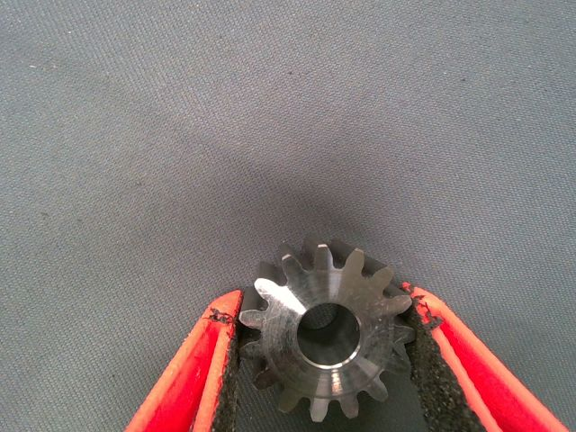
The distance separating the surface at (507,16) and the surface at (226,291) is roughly 0.122 m.
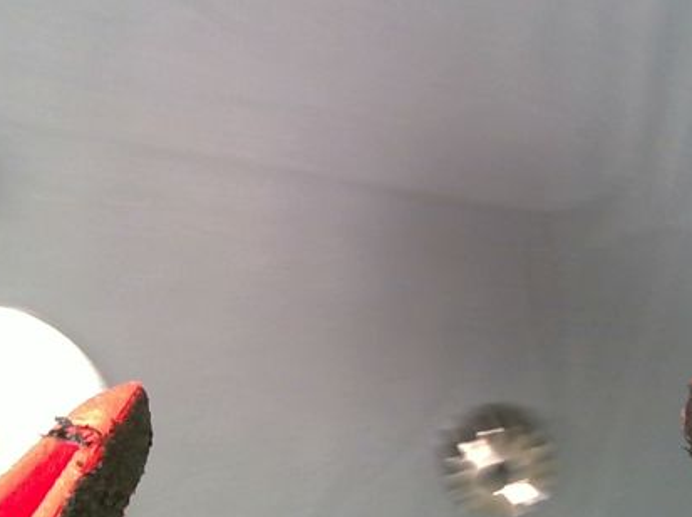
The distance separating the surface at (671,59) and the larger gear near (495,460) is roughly 0.226 m.
